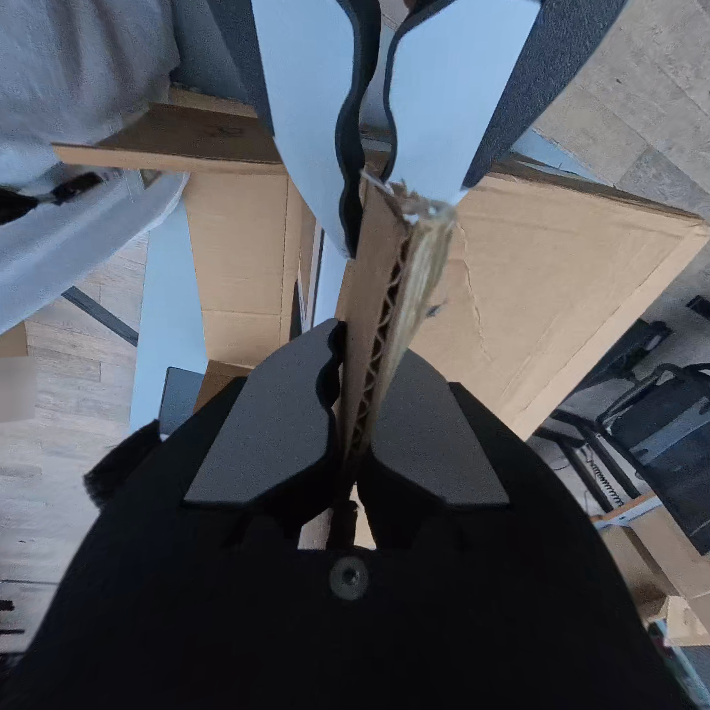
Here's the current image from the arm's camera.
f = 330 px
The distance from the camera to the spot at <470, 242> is 29.6 cm.
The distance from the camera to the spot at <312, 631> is 4.4 cm.
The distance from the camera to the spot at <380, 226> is 6.9 cm.
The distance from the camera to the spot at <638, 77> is 117.2 cm.
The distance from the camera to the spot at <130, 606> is 4.7 cm.
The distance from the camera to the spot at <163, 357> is 72.5 cm.
